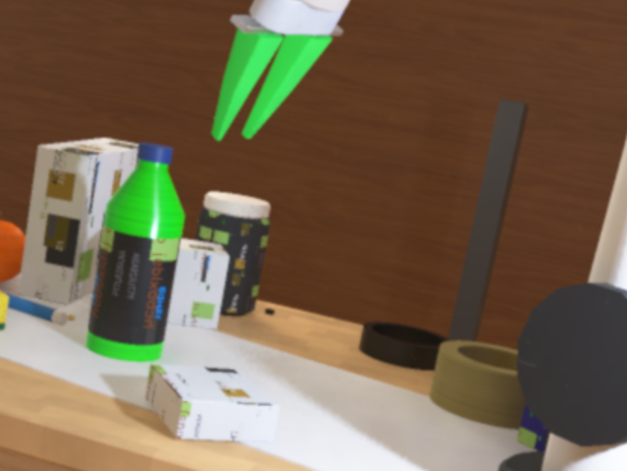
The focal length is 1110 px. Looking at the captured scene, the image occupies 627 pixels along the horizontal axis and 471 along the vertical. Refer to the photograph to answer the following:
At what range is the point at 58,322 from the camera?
3.339ft

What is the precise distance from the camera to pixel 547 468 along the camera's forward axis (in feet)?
2.428

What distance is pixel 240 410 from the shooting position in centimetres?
79.6

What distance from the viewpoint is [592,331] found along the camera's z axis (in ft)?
2.277

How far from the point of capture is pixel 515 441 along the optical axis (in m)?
0.936

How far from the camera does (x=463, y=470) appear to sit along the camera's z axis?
836 mm

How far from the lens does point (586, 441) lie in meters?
0.694

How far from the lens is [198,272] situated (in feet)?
3.619

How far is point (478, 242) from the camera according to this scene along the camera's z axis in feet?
7.162
